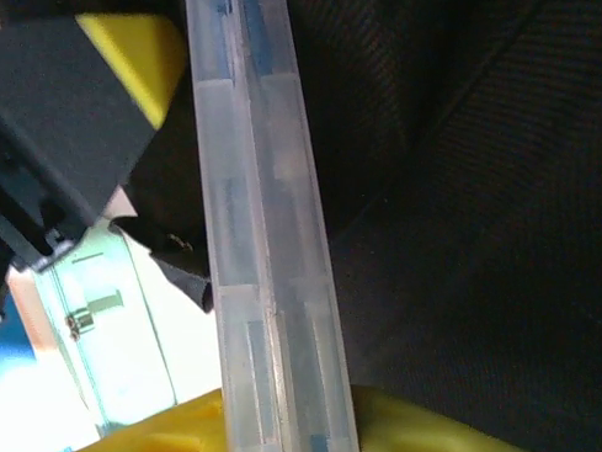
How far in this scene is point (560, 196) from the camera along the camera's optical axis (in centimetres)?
11.1

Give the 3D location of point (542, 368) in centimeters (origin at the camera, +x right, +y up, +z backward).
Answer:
(6.6, -3.9, -13.1)

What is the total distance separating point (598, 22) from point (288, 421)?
0.308ft

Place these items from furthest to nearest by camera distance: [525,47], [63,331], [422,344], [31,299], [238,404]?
1. [31,299]
2. [63,331]
3. [422,344]
4. [525,47]
5. [238,404]

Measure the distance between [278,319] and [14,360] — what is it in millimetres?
749

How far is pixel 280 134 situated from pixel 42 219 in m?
0.10

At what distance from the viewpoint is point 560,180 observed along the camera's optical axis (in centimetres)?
11.0

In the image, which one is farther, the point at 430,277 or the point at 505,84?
the point at 430,277

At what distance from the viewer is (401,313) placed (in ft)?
0.56

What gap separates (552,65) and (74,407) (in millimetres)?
792

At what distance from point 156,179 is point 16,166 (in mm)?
71

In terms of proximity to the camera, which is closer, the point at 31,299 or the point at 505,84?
the point at 505,84

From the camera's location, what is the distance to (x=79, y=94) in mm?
130

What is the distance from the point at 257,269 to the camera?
0.226 ft

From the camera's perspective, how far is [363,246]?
6.85 inches

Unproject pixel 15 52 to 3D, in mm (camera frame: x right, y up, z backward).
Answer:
(-73, 44, -122)

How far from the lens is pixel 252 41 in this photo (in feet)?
0.27

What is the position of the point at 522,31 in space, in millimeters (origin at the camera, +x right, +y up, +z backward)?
(48, 42, -105)

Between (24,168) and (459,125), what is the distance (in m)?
0.12

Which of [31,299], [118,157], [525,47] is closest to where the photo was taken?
[525,47]

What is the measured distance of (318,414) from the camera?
0.207 feet

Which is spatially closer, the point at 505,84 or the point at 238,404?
the point at 238,404

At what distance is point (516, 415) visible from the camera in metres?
0.14
